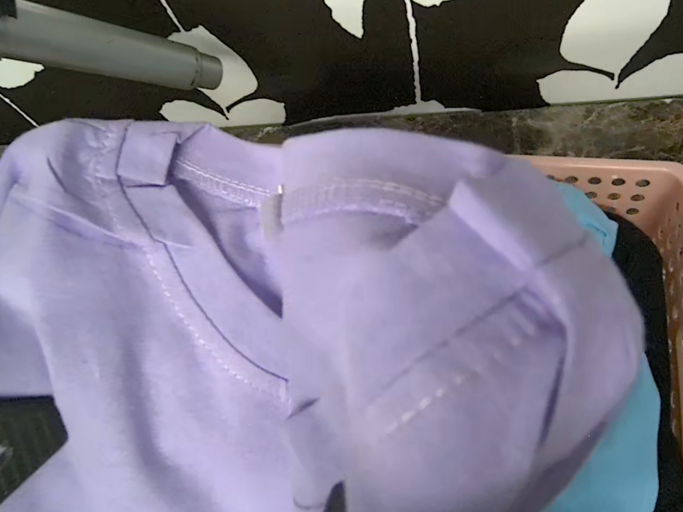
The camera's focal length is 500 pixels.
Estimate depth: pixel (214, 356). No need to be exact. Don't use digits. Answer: One hundred sixty-seven millimetres
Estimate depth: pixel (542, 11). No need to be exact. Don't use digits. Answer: Three hundred sixty-two millimetres
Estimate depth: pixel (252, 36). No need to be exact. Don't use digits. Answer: Four hundred thirty-two millimetres
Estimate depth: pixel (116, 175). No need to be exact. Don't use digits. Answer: One hundred seventy-eight millimetres
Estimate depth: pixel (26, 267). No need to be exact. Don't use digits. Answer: One hundred seventy-one millimetres
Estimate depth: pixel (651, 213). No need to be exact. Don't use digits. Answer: Three hundred twenty-four millimetres
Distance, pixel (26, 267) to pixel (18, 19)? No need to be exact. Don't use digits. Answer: Two hundred one millimetres
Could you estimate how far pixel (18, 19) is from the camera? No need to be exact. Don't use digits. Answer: Two hundred ninety-seven millimetres
